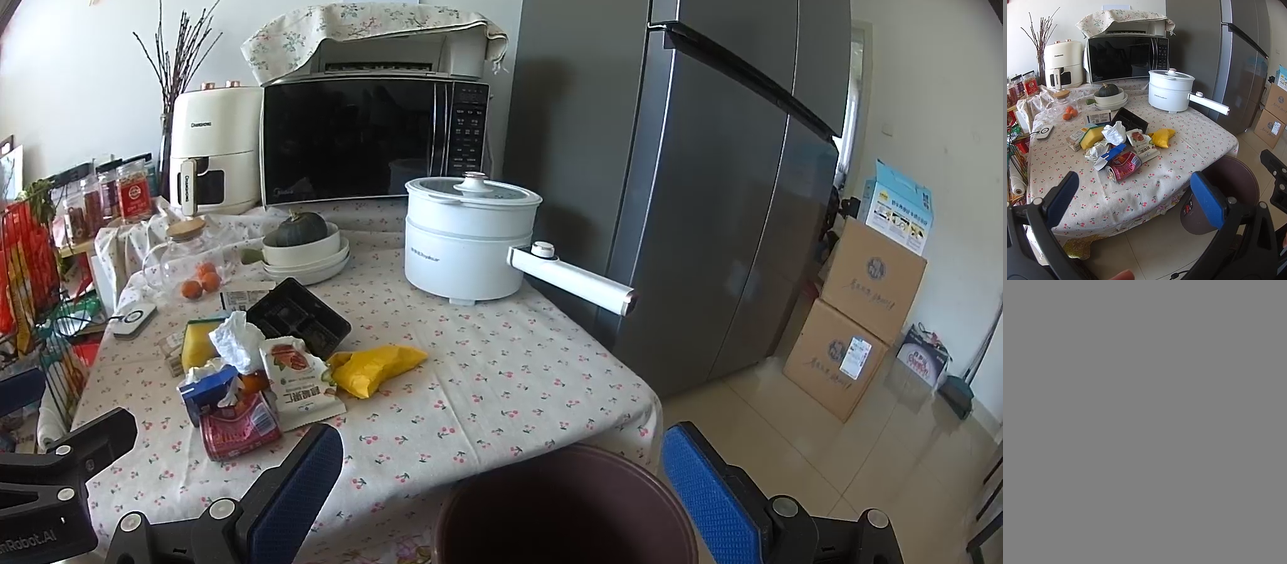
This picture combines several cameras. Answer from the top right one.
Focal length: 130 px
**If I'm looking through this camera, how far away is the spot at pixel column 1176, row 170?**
344 mm.

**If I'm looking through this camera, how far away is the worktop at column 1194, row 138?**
473 mm.

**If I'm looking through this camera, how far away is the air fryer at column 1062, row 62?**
506 mm.

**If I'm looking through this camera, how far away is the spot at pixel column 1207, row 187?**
90 mm.

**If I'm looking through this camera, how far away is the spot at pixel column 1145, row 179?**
330 mm.

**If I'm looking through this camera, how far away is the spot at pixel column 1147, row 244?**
425 mm.

